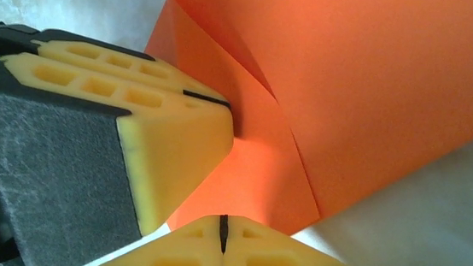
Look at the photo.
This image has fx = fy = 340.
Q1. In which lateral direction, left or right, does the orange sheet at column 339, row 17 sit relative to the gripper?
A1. right

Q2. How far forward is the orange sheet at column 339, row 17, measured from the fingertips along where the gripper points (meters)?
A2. 0.011 meters

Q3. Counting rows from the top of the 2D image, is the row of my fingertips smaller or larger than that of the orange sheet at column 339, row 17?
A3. larger

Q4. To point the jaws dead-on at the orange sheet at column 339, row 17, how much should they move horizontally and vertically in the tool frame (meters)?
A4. right 0.027 meters / up 0.057 meters

